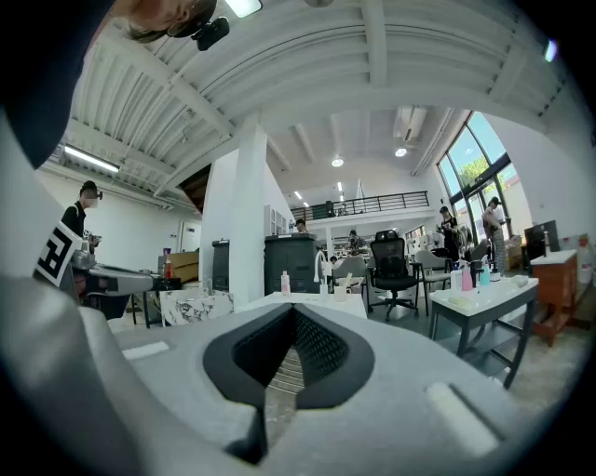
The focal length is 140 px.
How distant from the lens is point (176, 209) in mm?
3528

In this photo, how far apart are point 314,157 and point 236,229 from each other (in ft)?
21.592

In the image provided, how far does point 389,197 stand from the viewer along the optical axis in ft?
18.054

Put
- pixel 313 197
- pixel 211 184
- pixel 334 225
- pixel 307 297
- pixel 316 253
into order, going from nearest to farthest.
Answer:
1. pixel 307 297
2. pixel 316 253
3. pixel 211 184
4. pixel 334 225
5. pixel 313 197

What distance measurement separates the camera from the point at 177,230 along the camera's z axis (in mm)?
3533

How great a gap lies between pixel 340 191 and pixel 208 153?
19.077 feet

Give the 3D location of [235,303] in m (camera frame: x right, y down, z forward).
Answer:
(-0.508, 0.565, 1.067)

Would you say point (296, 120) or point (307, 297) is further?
point (296, 120)

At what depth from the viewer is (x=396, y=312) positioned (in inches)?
56.71

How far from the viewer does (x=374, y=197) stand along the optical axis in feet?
18.777

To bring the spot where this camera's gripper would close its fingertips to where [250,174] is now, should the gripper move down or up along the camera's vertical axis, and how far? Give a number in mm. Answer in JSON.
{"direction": "up", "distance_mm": 636}

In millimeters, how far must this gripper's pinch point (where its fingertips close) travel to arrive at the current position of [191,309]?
992

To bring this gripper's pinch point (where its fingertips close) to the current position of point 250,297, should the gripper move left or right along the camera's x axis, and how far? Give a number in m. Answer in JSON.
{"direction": "left", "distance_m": 0.355}

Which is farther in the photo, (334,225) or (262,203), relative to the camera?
(334,225)

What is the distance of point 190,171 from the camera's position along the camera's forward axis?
6.676 feet

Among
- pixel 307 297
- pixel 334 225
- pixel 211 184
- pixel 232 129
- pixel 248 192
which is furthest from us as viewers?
pixel 334 225

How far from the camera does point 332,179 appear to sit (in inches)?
248.42

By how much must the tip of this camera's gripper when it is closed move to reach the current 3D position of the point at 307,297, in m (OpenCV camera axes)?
(0.098, 0.406, 0.909)

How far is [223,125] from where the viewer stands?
1.413 m

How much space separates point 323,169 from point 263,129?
18.275 ft

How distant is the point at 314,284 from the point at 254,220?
0.791 meters

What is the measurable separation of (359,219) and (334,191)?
5.961 feet

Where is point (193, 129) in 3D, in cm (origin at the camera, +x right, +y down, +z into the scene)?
(-146.5, -153.2, 145.8)

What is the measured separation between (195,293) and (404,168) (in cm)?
799.7

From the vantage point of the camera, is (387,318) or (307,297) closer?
(307,297)

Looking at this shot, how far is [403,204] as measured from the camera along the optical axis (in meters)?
5.188

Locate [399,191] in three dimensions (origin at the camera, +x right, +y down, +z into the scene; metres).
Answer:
(4.615, -1.994, 5.330)
